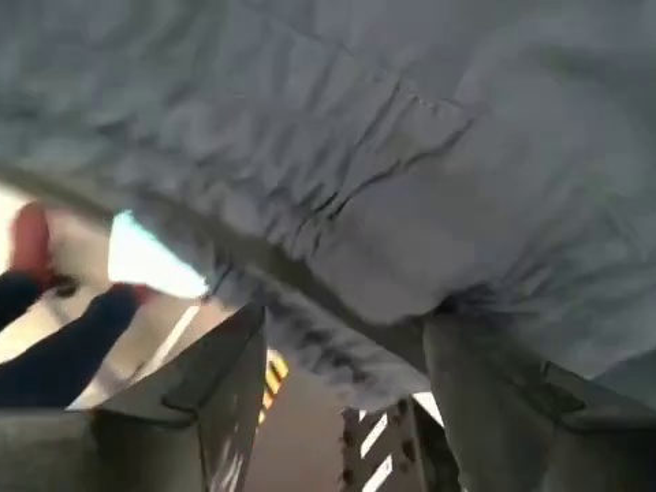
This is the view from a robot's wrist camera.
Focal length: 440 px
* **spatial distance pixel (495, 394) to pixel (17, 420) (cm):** 7
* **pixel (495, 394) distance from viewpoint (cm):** 8
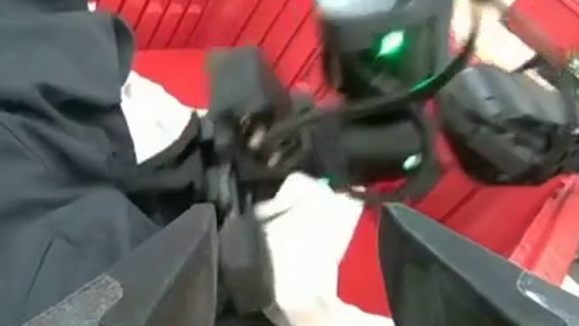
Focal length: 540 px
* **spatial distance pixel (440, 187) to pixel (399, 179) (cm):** 19
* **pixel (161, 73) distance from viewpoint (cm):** 56
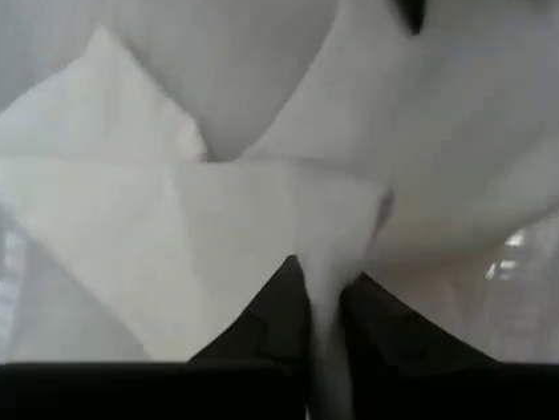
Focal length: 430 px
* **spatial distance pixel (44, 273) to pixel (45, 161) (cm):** 6
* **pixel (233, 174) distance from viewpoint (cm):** 21
